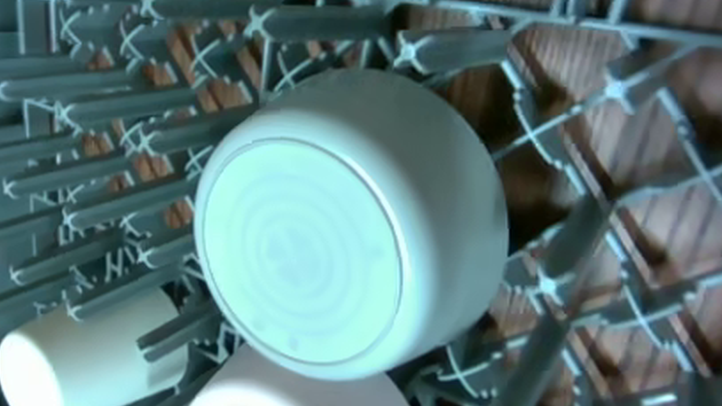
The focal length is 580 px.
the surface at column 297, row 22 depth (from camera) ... 21.8 cm
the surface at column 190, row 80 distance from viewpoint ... 30.8 cm
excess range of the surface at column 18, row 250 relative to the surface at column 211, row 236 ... 19.7 cm
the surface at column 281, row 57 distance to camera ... 27.0 cm
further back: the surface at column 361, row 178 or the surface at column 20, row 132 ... The surface at column 20, row 132
